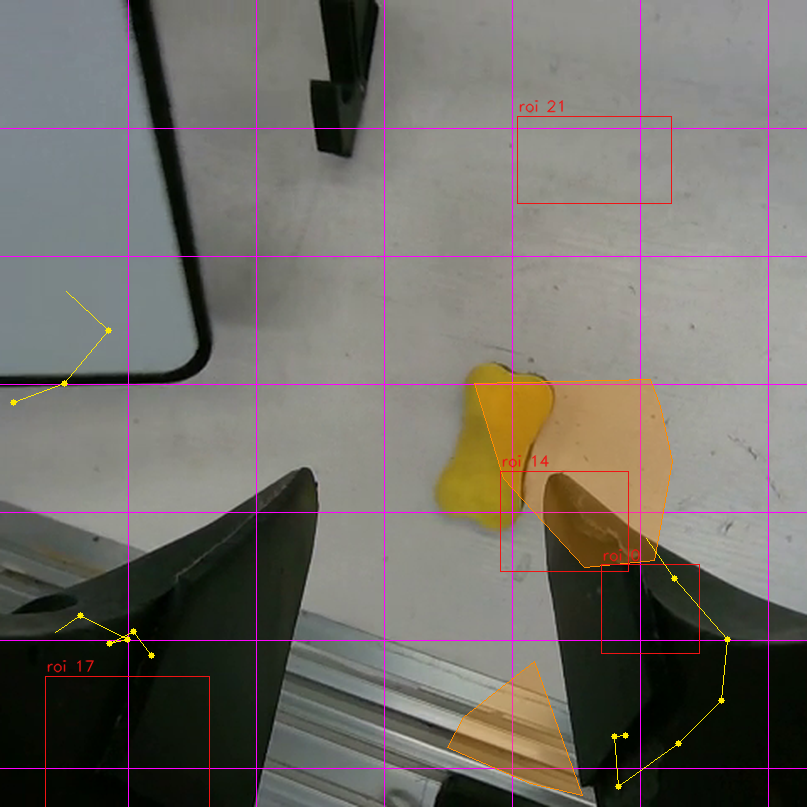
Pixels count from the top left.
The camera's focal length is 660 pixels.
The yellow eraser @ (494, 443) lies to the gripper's right.
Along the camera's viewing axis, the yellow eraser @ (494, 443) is 30 centimeters out.
